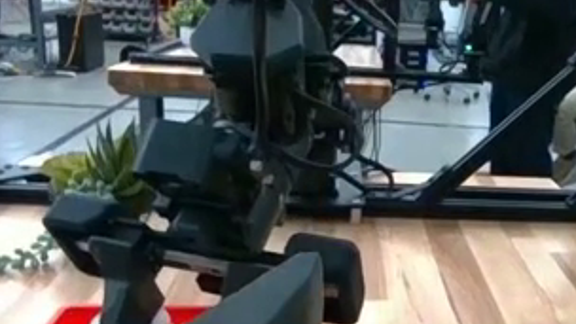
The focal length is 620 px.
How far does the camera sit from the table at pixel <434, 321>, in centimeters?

around 50.8 cm

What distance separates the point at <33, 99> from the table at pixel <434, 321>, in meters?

around 4.757 m

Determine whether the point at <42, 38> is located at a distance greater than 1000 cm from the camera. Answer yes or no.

no

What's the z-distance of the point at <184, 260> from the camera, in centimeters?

around 37.6 cm

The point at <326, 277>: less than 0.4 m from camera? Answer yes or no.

yes

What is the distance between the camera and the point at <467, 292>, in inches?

around 21.9 in

